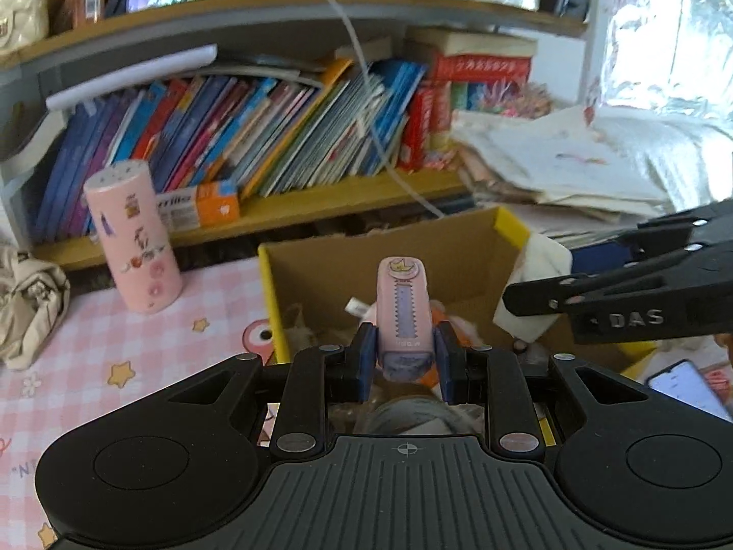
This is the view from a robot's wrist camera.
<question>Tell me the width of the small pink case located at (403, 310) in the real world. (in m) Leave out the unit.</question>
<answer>0.023</answer>
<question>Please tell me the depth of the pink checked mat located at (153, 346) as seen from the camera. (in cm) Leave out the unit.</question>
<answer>33.2</answer>
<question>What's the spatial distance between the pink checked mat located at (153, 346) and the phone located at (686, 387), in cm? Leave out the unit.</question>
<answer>57.1</answer>
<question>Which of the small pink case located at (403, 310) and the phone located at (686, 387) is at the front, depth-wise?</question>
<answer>small pink case</answer>
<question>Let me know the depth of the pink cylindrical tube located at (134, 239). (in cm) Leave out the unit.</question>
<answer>32.5</answer>
